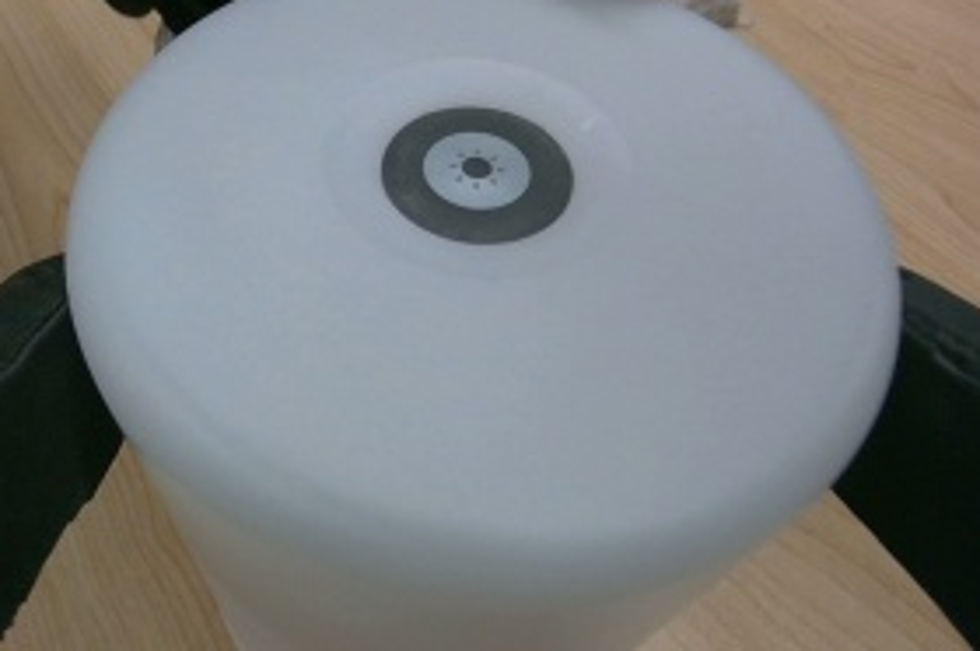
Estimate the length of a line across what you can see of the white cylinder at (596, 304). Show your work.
True size ≈ 7.1 cm
Edge pixels: (75, 304), (897, 304)
Apparent size = 897 − 75 = 822 px
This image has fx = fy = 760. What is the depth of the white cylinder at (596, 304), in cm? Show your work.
Distance = focal length × true size / apparent size = 760 × 7.1 / 822 = 6.6 cm
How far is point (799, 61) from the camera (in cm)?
28.4
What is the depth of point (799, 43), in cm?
29.1
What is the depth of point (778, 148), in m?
0.07
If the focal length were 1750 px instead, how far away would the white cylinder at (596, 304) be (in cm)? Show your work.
Distance = focal length × true size / apparent size = 1750 × 7.1 / 822 = 15.1 cm
